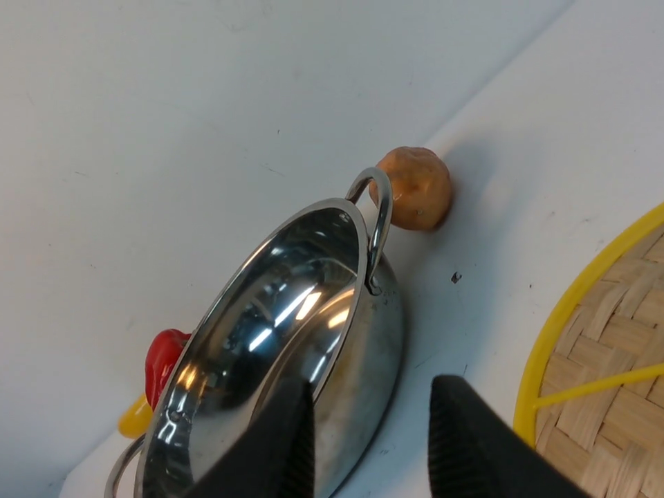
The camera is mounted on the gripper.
Q1. i need the depth for the spot at (327, 229)
No need to be exact.
A1. about 51 cm

Q2. What's the depth of the spot at (79, 263) in this frame? No need to be exact.
A2. about 72 cm

Q3. Is the spot at (539, 108) or the spot at (343, 456) the nearer one?
A3. the spot at (343, 456)

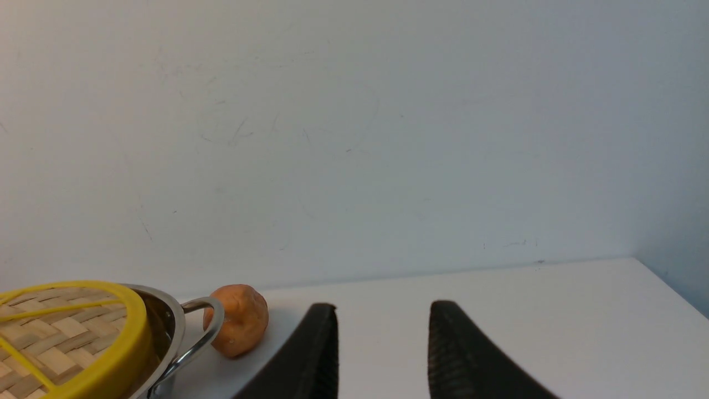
Q4. i need the depth for the spot at (364, 98)
No need to be exact.
A4. about 55 cm

Q5. What's the depth of the spot at (691, 334) in this frame? No need to be exact.
A5. about 47 cm

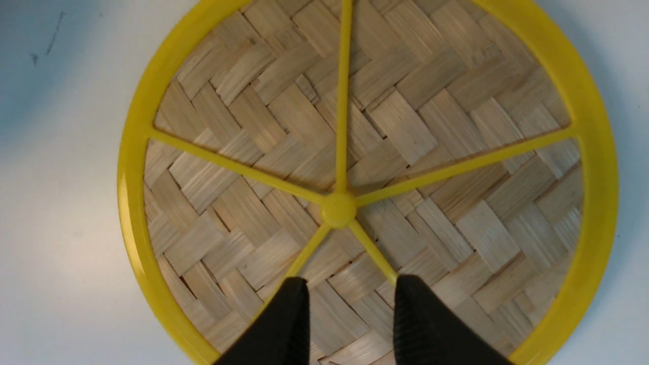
Q6. i need the depth for the spot at (577, 313)
No need to be exact.
A6. about 19 cm

Q7. What's the depth of the spot at (483, 120) in this frame? No need to be exact.
A7. about 18 cm

